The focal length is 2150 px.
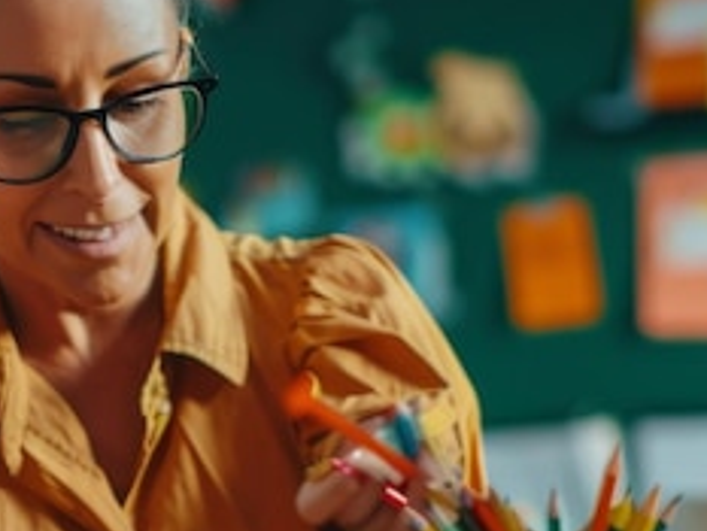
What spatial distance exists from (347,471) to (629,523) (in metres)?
0.15

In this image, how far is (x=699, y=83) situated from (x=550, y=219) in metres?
0.37

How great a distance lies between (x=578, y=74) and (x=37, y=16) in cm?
292

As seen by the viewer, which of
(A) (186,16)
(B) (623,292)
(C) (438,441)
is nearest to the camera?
(C) (438,441)

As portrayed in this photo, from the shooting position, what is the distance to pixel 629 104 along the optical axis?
4067mm

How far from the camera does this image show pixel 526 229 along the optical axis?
162 inches

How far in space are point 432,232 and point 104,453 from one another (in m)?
2.87

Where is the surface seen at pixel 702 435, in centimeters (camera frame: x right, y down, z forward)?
(64, 31, 395)

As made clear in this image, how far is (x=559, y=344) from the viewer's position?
13.4ft

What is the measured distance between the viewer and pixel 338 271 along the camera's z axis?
136 centimetres

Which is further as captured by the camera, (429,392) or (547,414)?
(547,414)

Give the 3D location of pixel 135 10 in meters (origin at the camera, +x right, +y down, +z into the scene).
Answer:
(-0.13, -0.15, 1.27)

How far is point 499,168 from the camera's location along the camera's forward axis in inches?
163

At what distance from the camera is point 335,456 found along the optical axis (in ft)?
3.75

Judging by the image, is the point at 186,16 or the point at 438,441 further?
the point at 186,16

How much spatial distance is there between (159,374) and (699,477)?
274cm

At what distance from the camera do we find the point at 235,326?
1347 millimetres

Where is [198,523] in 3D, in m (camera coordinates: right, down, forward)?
(-0.09, 0.16, 1.29)

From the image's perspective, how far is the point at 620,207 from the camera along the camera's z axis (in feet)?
13.3

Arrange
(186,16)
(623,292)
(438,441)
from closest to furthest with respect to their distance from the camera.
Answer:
(438,441), (186,16), (623,292)

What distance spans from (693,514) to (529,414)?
5.51ft

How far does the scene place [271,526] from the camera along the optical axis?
1.31 m

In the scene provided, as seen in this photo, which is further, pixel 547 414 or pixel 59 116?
pixel 547 414
